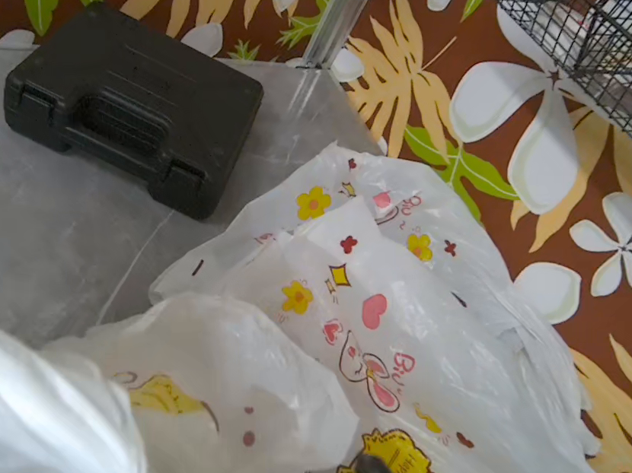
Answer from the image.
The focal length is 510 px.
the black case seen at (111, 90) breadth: 9 inches
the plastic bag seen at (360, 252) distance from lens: 19 inches
